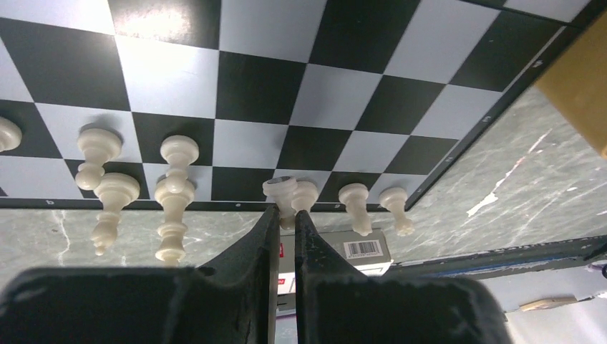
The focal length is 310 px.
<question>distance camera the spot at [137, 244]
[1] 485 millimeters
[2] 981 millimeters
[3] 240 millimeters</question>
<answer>3</answer>
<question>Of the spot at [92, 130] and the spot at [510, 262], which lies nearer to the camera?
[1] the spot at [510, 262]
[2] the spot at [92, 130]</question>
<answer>2</answer>
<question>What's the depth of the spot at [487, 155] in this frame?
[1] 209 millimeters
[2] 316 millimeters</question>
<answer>1</answer>
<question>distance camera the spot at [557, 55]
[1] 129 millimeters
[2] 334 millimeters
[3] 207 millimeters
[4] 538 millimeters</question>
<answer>1</answer>
